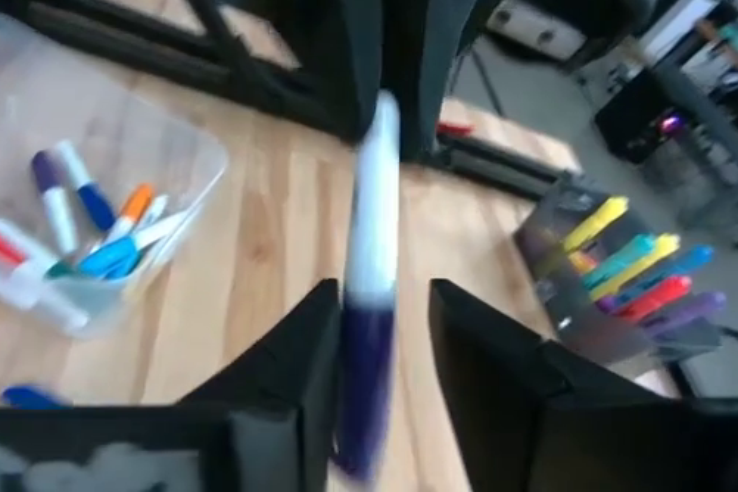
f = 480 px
Fingertips: closer than 70 centimetres to the dark bin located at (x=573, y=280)? Answer: yep
Fingertips: closer than 24 centimetres to the tray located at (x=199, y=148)? Answer: nope
Fingertips: closer than 5 centimetres to the white marker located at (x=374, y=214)? Answer: yep
